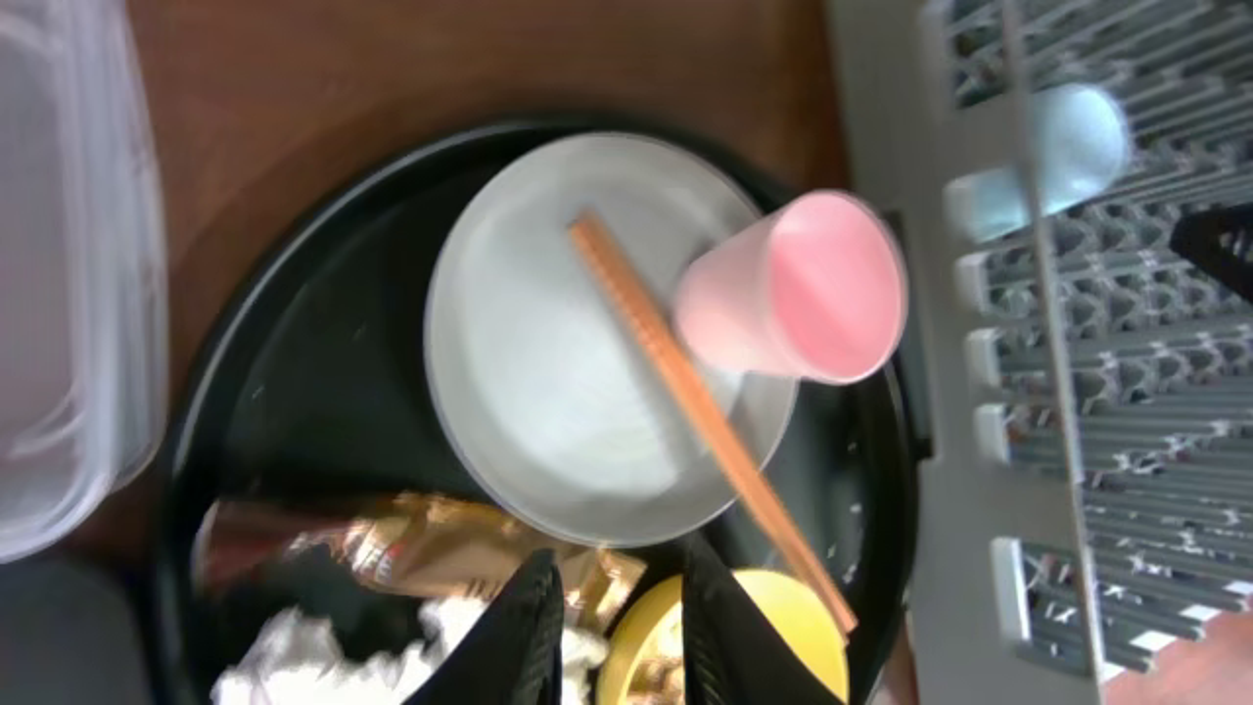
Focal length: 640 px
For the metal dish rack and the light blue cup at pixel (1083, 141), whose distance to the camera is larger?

The metal dish rack

